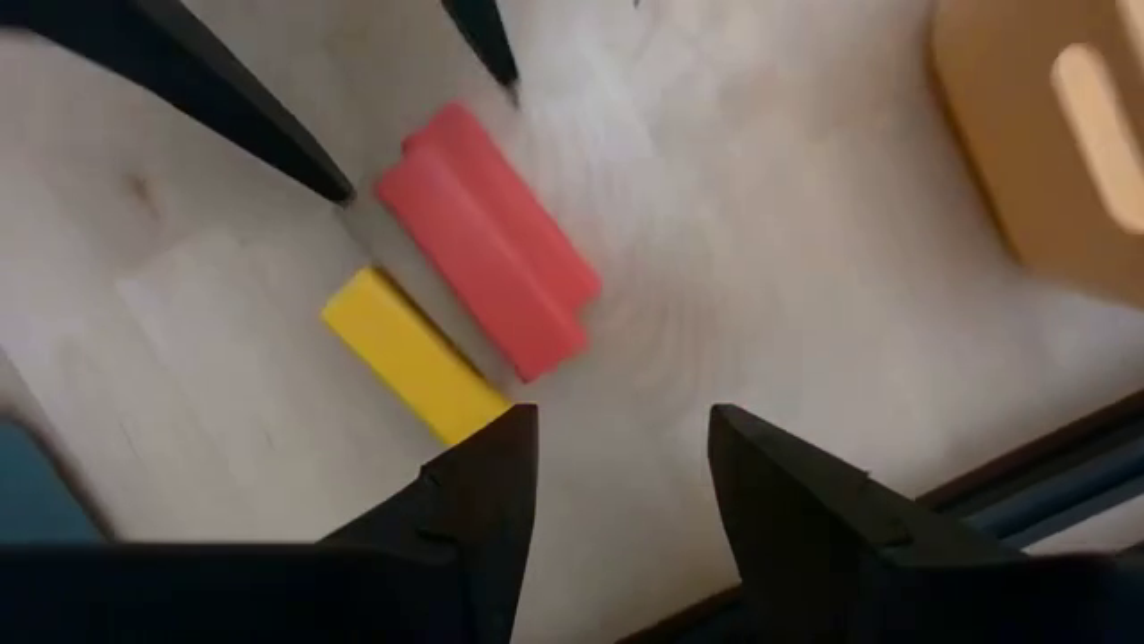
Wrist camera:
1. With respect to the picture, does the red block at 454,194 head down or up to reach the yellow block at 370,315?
Down.
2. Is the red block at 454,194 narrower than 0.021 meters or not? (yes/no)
No.
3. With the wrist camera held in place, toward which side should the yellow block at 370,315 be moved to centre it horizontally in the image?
Right.
